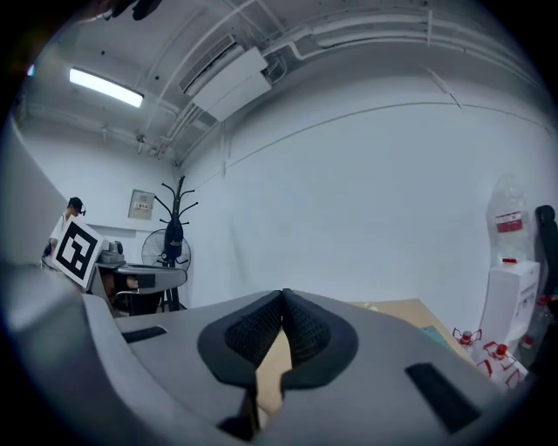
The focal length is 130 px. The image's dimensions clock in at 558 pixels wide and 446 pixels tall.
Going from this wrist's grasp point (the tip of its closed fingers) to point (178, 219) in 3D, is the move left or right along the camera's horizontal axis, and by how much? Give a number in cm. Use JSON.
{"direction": "left", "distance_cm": 85.1}

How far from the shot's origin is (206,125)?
85.41 inches

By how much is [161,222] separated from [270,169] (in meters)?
2.878

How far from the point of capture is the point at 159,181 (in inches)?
95.54

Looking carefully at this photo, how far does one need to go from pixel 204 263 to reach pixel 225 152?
1752mm

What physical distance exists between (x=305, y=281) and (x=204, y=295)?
1.601 m

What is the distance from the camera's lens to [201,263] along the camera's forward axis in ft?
5.816

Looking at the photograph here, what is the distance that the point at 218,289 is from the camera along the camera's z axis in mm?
1507

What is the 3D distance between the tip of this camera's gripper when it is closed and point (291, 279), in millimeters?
1045

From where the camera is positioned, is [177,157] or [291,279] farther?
[177,157]

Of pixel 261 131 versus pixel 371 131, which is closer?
pixel 371 131

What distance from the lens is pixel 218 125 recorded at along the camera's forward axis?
2095 mm

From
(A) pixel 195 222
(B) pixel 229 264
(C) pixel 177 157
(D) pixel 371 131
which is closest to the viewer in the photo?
(D) pixel 371 131

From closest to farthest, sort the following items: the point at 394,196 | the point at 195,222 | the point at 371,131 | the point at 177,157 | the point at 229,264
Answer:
the point at 394,196
the point at 371,131
the point at 229,264
the point at 195,222
the point at 177,157

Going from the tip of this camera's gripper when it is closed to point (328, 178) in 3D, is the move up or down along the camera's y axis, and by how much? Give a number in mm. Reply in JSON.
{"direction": "up", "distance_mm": 421}

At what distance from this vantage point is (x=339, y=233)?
0.932 m

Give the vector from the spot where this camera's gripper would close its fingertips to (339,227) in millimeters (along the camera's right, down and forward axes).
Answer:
(455, -8, 834)

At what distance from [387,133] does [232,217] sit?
1.819 m

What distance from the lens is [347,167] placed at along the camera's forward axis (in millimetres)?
975

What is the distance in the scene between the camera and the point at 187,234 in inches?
85.15

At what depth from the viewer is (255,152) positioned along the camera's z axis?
1.556 meters

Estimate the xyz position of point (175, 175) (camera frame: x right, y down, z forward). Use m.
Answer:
(-2.713, -1.211, 2.822)

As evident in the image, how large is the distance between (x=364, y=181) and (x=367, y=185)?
0.134 feet

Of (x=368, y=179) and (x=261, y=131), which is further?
(x=261, y=131)

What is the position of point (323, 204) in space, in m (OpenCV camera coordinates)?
(0.350, -0.142, 1.034)

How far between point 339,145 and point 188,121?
2.716 meters

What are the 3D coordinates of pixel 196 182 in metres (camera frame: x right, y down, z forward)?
(-1.605, -0.762, 2.255)
